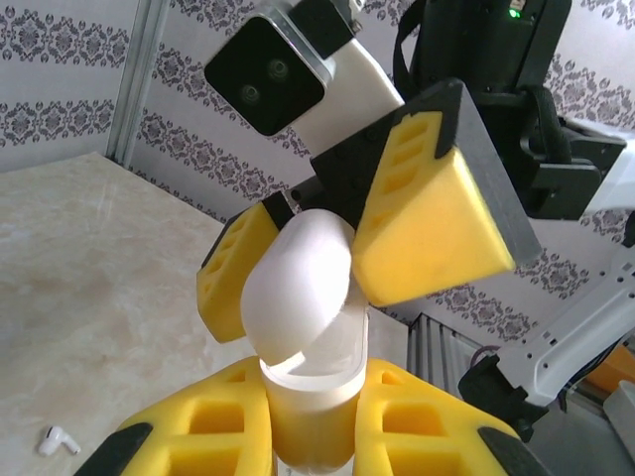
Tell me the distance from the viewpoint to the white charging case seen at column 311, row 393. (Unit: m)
0.069 m
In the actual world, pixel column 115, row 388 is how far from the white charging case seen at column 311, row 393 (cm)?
40.3 cm
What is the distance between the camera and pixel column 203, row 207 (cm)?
84.7 cm
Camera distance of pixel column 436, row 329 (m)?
0.782 m
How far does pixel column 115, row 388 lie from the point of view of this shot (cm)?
39.6 cm
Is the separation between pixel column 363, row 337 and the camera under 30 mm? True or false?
false
